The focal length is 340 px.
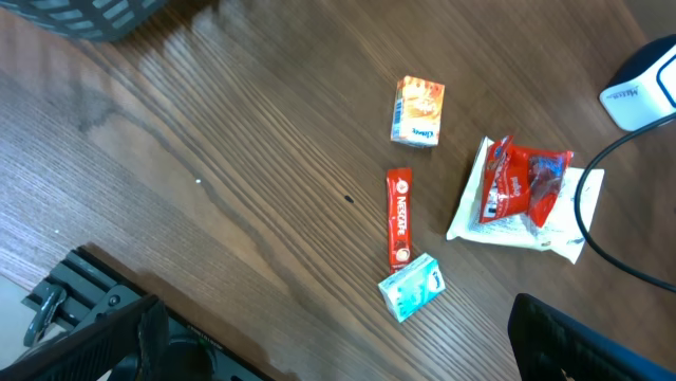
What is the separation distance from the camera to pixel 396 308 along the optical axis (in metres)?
0.397

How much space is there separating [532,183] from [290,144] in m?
0.281

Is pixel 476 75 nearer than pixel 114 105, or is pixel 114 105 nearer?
pixel 114 105

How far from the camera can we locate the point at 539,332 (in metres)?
0.081

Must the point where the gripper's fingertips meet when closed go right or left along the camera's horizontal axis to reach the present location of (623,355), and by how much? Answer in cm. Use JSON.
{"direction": "right", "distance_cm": 5.3}

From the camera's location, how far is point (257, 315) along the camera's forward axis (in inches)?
15.04

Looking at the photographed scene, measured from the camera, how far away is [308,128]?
0.389m

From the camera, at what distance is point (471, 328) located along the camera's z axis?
1.531 feet

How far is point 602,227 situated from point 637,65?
242 millimetres

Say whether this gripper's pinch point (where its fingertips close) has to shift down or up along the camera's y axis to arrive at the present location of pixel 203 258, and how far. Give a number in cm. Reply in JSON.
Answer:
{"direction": "down", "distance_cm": 3.8}

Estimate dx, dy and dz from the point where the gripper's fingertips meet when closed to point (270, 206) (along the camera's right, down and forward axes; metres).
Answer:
(-0.074, -0.017, 0.286)

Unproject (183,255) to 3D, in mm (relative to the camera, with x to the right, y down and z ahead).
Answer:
(-162, 67, 357)

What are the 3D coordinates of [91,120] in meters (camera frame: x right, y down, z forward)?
(-0.239, -0.069, 0.327)

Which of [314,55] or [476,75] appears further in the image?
[476,75]

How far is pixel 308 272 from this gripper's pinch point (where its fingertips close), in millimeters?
309

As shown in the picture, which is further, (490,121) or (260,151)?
(490,121)

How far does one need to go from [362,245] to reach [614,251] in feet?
1.411

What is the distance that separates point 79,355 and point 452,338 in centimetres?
47.3

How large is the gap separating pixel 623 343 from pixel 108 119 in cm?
79.4

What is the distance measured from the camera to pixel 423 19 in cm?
42.5

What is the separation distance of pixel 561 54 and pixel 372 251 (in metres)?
0.399

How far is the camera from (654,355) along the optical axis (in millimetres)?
578

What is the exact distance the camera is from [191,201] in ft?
1.171

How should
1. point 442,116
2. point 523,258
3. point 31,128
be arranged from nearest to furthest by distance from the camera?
point 31,128, point 442,116, point 523,258

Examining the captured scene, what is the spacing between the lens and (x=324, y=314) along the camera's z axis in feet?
1.328

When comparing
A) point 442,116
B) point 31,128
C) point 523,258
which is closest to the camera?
point 31,128

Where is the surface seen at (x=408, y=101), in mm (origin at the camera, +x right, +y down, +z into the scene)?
(80, -104, 396)
